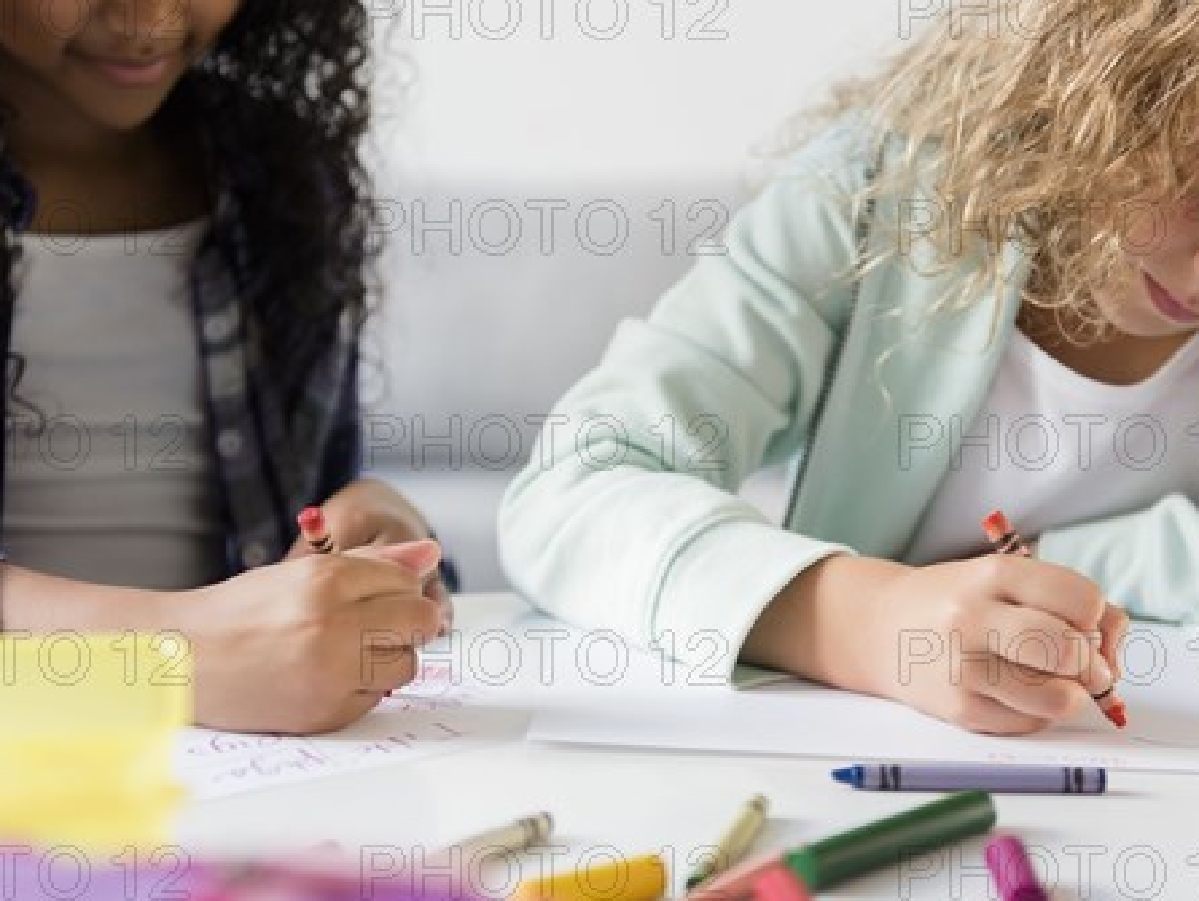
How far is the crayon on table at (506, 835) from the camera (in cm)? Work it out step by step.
Endpoints: (450, 853), (552, 815)
Real size ≈ 3.5 cm
Apparent size = √((552 - 450)² + (853 - 815)²) = 109 px
Focal length ≈ 1900 px
Distance from the camera = focal length × real size / apparent size = 1900 × 3.5 / 109 = 61.0 cm
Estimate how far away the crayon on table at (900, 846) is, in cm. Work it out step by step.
Endpoints: (795, 875), (994, 802)
Real size ≈ 6.8 cm
Apparent size = √((994 - 795)² + (875 - 802)²) = 212 px
Distance from the camera = focal length × real size / apparent size = 1900 × 6.8 / 212 = 60.9 cm
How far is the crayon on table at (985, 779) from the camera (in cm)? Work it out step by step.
Endpoints: (832, 776), (1106, 779)
Real size ≈ 10.0 cm
Apparent size = √((1106 - 832)² + (779 - 776)²) = 274 px
Distance from the camera = focal length × real size / apparent size = 1900 × 10.0 / 274 = 69.3 cm
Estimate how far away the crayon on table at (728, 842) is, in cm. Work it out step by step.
Endpoints: (766, 797), (689, 892)
Real size ≈ 4.0 cm
Apparent size = √((766 - 689)² + (892 - 797)²) = 122 px
Distance from the camera = focal length × real size / apparent size = 1900 × 4.0 / 122 = 62.3 cm
